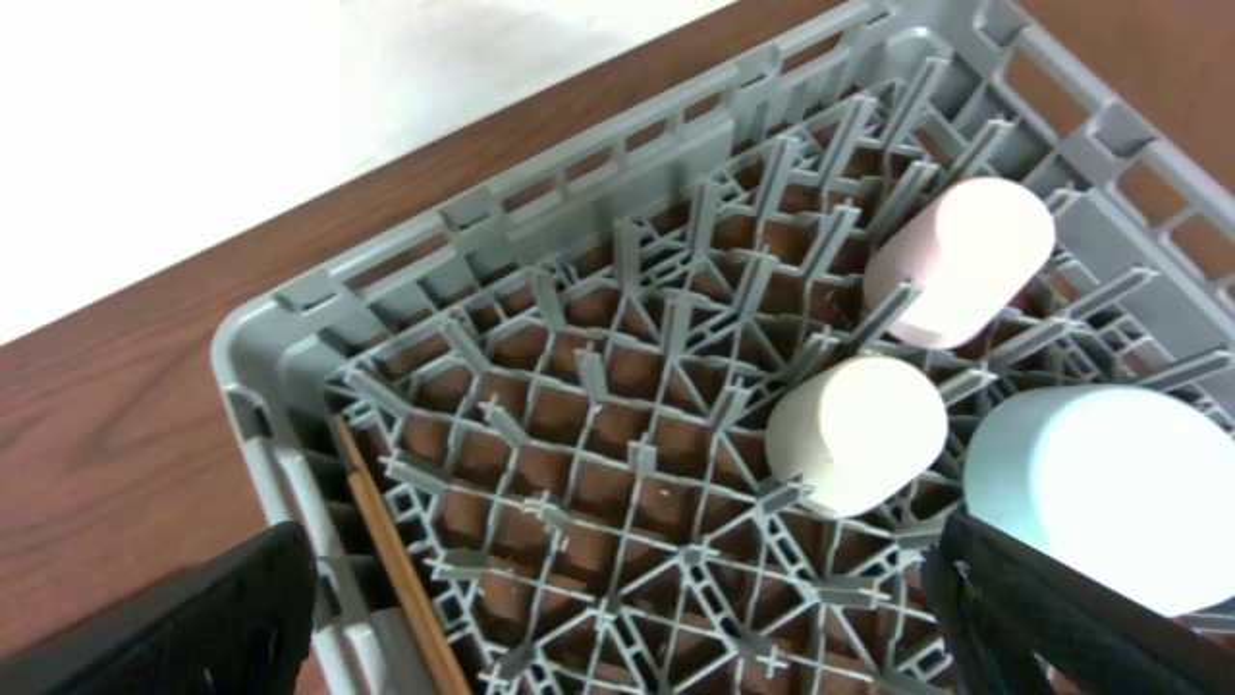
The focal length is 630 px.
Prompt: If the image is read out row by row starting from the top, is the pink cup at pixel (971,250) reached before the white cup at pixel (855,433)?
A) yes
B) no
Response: A) yes

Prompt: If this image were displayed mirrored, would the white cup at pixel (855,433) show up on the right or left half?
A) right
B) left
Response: B) left

